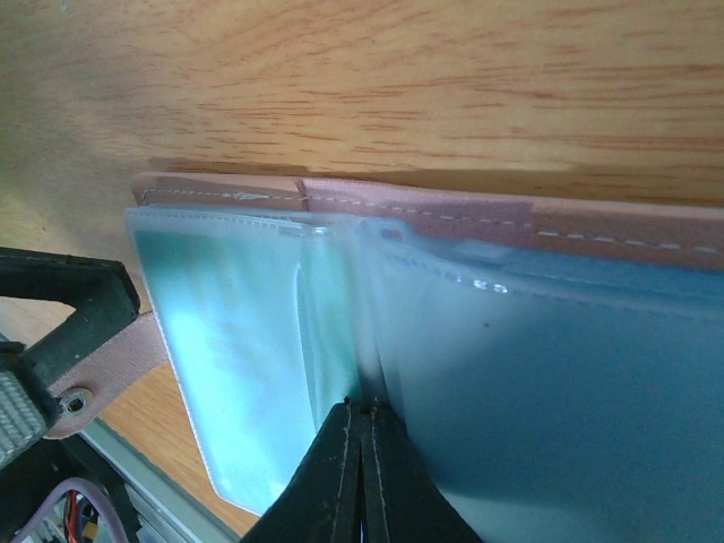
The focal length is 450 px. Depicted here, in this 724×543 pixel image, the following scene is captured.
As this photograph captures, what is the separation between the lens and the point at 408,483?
60 mm

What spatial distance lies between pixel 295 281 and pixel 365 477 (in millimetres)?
37

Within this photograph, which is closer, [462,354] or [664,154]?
[664,154]

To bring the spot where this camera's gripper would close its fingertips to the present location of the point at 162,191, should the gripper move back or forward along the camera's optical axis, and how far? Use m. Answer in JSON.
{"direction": "forward", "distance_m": 0.019}

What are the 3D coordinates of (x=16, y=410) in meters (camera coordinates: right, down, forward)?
(-0.058, 0.024, 0.075)

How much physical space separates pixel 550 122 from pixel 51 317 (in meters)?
0.272

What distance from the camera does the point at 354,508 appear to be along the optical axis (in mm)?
58

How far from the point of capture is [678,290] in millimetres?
50

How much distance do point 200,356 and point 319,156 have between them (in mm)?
62

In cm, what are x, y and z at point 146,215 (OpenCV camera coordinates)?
(-4.7, -1.2, 9.9)

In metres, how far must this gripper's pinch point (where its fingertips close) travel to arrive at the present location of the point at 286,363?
0.021

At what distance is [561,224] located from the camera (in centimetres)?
5.7

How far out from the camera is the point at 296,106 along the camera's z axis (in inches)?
3.04

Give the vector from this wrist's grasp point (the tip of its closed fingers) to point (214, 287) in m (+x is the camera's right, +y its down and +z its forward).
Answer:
(-0.033, -0.030, 0.003)

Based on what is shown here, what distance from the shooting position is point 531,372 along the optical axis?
2.50 inches

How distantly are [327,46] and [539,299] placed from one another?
0.049 m

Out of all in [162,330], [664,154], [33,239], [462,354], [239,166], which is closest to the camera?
[664,154]

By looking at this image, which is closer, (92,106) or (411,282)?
(411,282)

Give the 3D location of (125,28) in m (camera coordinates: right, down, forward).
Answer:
(-0.053, -0.054, 0.100)

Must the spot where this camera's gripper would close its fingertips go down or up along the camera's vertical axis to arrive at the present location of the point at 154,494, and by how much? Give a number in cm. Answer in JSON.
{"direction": "down", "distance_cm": 9.8}

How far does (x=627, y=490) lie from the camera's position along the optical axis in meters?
0.062

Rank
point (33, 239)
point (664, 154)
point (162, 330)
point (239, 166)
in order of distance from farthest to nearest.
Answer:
point (33, 239)
point (162, 330)
point (239, 166)
point (664, 154)

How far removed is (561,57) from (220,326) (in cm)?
8.5

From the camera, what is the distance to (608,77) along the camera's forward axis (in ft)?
0.159

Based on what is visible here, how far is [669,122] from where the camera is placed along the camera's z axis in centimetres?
4.7

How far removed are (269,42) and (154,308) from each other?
0.071m

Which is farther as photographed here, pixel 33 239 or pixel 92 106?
pixel 33 239
